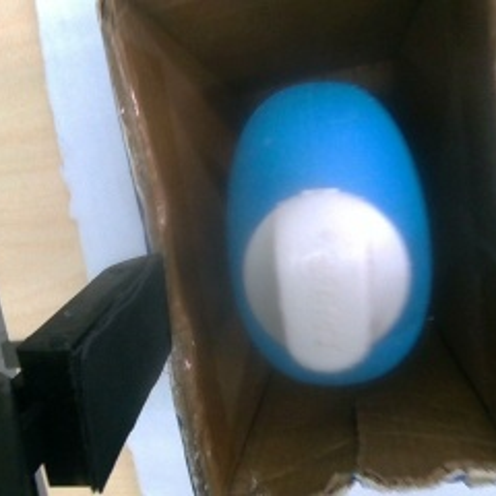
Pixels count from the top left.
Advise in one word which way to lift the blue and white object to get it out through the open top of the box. Upward
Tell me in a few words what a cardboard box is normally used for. Storing or shipping items
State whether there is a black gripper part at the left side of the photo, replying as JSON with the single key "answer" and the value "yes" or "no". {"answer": "yes"}
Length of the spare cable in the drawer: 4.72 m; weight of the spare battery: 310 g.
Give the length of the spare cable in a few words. 4.72 m
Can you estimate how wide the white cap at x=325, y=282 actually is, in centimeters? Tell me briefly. The white cap at x=325, y=282: about 3.2 centimeters.
